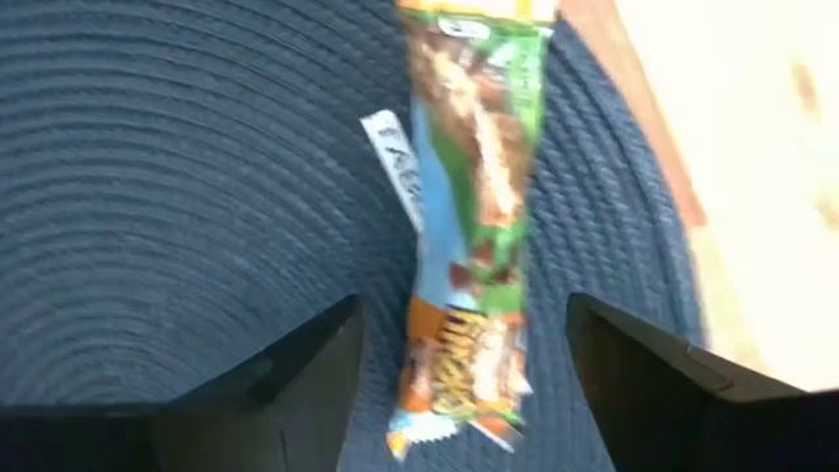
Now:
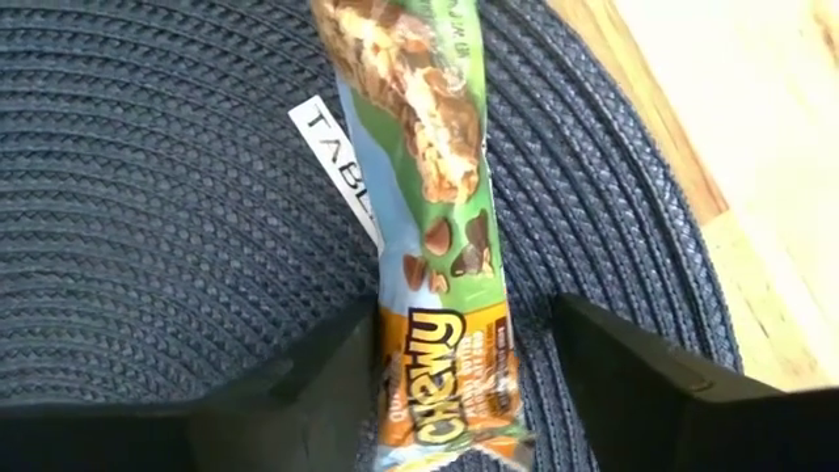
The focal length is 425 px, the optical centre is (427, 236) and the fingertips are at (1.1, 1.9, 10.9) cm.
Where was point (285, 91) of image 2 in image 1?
[361, 101]
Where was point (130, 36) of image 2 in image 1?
[229, 35]
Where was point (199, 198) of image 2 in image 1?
[274, 184]
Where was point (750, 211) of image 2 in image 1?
[725, 223]
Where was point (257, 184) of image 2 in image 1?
[327, 178]
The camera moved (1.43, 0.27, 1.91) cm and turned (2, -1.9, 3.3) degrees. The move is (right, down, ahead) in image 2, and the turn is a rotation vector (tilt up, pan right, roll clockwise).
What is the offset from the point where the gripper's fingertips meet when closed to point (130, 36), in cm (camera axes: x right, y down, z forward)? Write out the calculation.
Match in image 1: (229, 35)
Lens distortion: small
Corrected for the turn = (229, 35) rotated by (-2, 1.9, -3.3) degrees = (238, 67)
Shift in x = 238 − 130 = 108 px
Pixels from centre = 238 − 427 = -189 px
Depth = (focal length × move right − pixels from centre × move ahead) / shift = (425 × 1.43 − (-189) × 1.91) / 108 = (607.75 − (-360.99)) / 108 = 968.74 / 108 = 9.0 cm
Right of the camera ≈ -6.4 cm
Down from the camera ≈ -4.3 cm
Offset = (right, down, depth) − fingertips = (-6.4, -4.3, 9.0) − (1.1, 1.9, 10.9) = (-7.5, -6.2, -1.9) cm
Between the fingers? no
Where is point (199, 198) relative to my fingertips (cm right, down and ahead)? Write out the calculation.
Match in image 1: (274, 184)
Lens distortion: small
Corrected for the turn = (274, 184) rotated by (-2, 1.9, -3.3) degrees = (288, 208)
Shift in x = 288 − 199 = 89 px
Pixels from centre = 288 − 427 = -139 px
Depth = (focal length × move right − pixels from centre × move ahead) / shift = (425 × 1.43 − (-139) × 1.91) / 89 = (607.75 − (-265.49)) / 89 = 873.24 / 89 = 9.8 cm
Right of the camera = (x − centre x) × depth / focal length = (199 − 427) × 9.8 / 425 = -5.3 cm
Down from the camera = (y − centre y) × depth / focal length = (198 − 236) × 9.8 / 425 = -0.9 cm
Offset = (right, down, depth) − fingertips = (-5.3, -0.9, 9.8) − (1.1, 1.9, 10.9) = (-6.4, -2.8, -1.1) cm
Between the fingers? no
